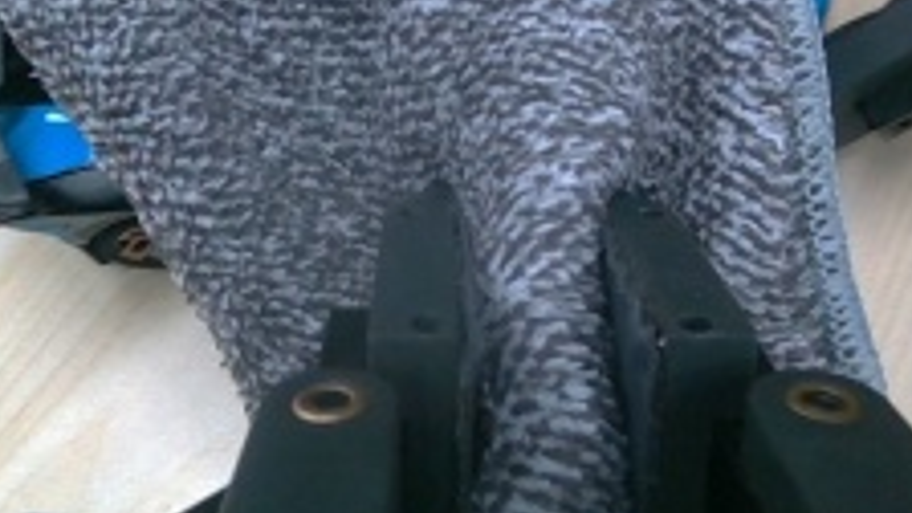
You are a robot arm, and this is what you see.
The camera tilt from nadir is 21 degrees.
